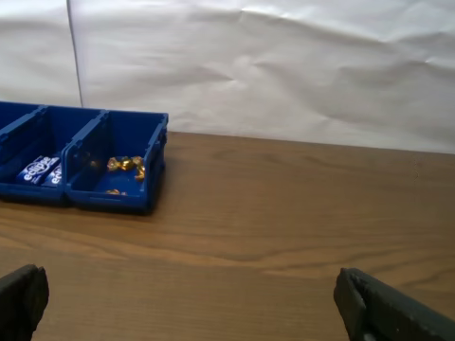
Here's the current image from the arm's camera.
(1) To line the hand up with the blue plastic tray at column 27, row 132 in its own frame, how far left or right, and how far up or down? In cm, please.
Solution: left 24.1 centimeters, then down 8.1 centimeters
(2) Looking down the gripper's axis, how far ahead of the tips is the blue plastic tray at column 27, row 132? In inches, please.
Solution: 13.0 inches
